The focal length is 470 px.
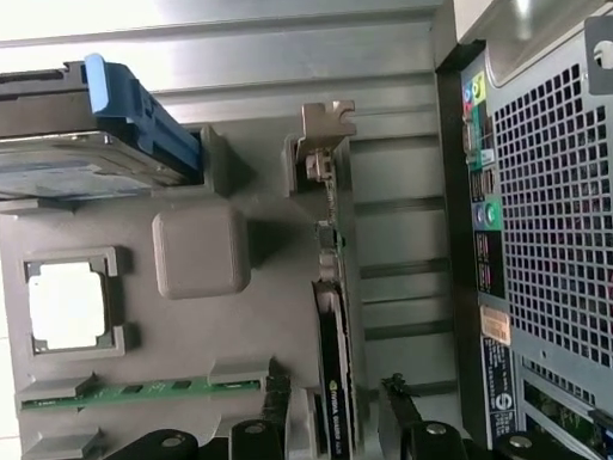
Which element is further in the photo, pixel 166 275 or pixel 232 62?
pixel 232 62

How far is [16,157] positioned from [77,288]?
137 millimetres

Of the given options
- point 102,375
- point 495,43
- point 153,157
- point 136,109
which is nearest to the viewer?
point 136,109

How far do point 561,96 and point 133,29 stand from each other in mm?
250

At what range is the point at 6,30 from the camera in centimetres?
30.1

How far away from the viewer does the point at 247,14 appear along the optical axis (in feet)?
0.98

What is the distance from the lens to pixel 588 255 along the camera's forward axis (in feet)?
0.57

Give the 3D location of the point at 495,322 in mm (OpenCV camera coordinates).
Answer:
(105, 51, 258)

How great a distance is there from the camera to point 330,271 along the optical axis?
8.73 inches

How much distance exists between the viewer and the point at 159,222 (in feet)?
0.50

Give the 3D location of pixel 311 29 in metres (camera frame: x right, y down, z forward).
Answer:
(0.003, -0.126, 0.300)

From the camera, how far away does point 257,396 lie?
288mm

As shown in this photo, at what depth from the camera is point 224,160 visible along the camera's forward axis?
28.2cm

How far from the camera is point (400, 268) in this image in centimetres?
29.9

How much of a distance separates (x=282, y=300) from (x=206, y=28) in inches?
6.99

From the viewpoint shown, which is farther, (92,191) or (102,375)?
(102,375)

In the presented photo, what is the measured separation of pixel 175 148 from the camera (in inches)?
8.26

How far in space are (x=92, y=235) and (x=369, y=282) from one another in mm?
173

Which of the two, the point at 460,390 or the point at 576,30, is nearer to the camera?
the point at 576,30

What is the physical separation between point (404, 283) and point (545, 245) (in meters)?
0.11

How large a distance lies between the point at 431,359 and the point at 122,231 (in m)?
0.21

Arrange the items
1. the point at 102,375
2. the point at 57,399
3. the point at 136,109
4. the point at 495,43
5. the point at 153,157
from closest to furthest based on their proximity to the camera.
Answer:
1. the point at 136,109
2. the point at 153,157
3. the point at 495,43
4. the point at 57,399
5. the point at 102,375

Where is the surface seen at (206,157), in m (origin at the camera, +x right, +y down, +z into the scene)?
(-0.053, -0.039, 0.252)
